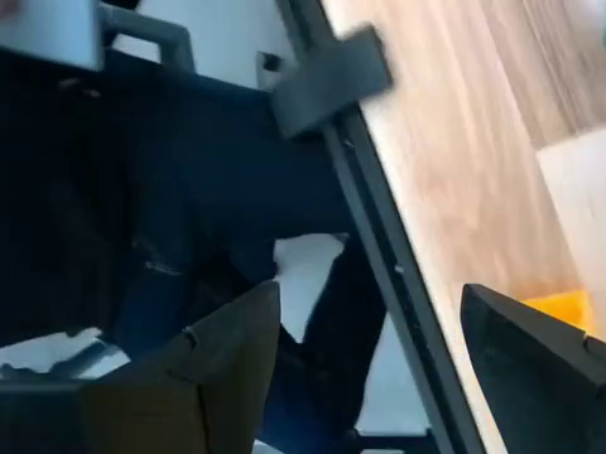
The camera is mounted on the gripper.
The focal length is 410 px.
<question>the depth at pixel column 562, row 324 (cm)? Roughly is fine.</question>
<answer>Depth: 8cm.</answer>
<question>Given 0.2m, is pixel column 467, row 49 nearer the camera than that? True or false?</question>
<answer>True.</answer>
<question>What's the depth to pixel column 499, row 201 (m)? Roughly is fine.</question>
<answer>0.14m.</answer>
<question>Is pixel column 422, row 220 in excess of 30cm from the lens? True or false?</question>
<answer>False.</answer>
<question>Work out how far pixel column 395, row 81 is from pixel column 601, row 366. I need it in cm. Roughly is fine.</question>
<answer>Estimated: 13cm.</answer>
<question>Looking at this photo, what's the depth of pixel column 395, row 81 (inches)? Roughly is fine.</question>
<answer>Depth: 6in.</answer>
